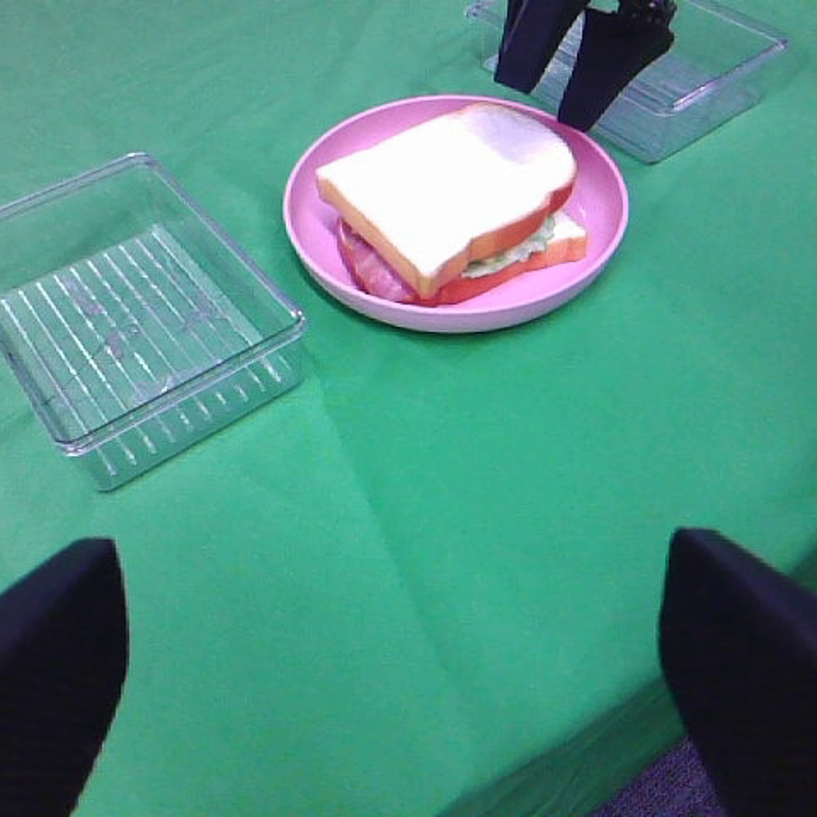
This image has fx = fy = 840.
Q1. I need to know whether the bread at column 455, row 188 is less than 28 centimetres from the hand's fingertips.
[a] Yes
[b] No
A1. [b]

